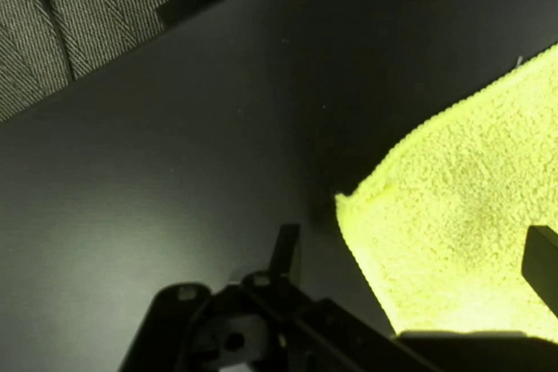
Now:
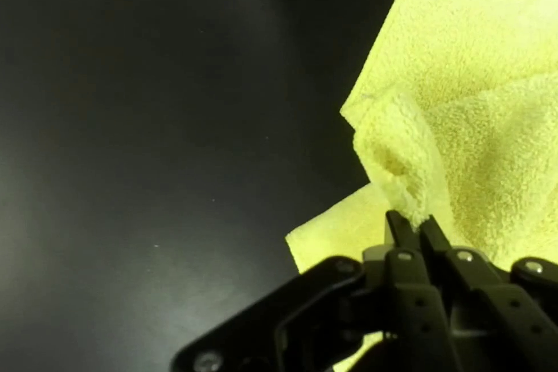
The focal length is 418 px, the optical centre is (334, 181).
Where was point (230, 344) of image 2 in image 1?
on the gripper
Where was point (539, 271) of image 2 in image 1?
on the gripper
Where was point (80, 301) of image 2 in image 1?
out of view
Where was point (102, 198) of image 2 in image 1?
out of view
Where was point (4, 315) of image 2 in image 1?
out of view
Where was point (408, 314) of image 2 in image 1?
on the gripper
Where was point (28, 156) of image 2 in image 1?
out of view
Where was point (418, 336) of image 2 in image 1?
on the gripper
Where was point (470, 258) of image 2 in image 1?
on the gripper
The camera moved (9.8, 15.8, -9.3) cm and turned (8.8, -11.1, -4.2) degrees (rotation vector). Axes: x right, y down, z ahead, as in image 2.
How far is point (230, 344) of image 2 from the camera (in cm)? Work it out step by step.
Same point in image 1: it moves with the camera, so can't triangulate
Depth ≈ 9.0 cm
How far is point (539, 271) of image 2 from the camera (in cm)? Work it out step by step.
Same point in image 1: it moves with the camera, so can't triangulate
Depth ≈ 11.8 cm
